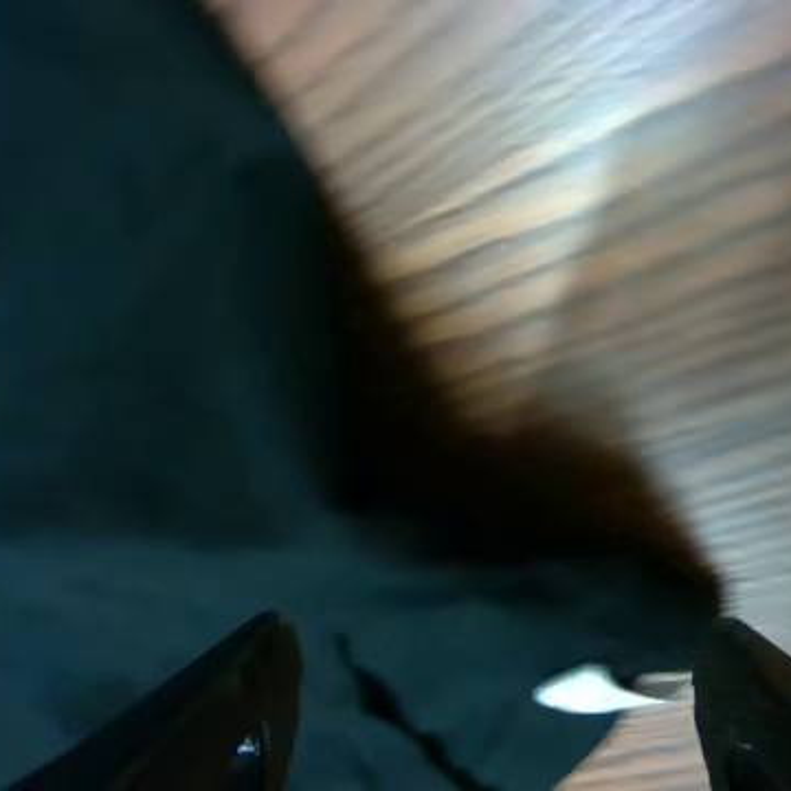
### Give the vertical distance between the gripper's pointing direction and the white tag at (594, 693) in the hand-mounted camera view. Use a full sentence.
Measured in the wrist cam image, the white tag at (594, 693)'s vertical distance from the end effector's aim line is 3.5 in down.

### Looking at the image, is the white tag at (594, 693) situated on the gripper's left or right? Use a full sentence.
To reach the white tag at (594, 693), the hand has to go right.

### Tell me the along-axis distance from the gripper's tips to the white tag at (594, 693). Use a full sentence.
The along-axis distance from the fingertips to the white tag at (594, 693) works out to 3.0 in.

